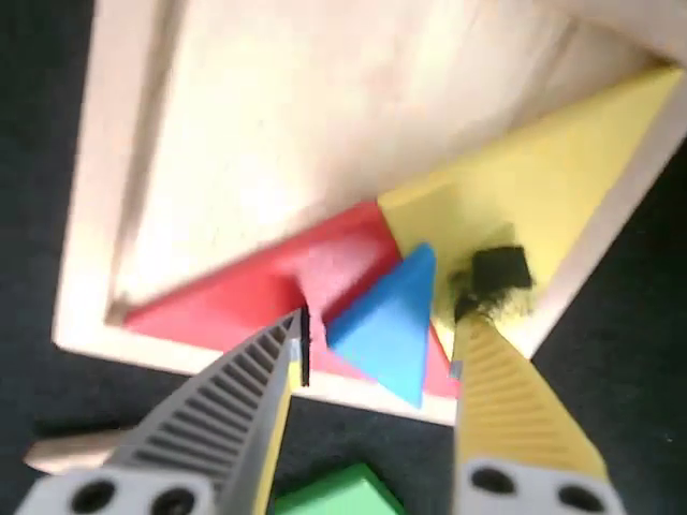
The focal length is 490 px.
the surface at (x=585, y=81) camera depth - 10 cm
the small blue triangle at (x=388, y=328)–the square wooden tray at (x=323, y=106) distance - 6 cm
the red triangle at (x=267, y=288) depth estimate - 12 cm
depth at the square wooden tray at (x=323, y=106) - 10 cm
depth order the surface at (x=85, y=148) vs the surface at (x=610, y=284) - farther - the surface at (x=610, y=284)
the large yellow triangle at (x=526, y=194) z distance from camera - 11 cm
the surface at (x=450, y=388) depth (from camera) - 14 cm
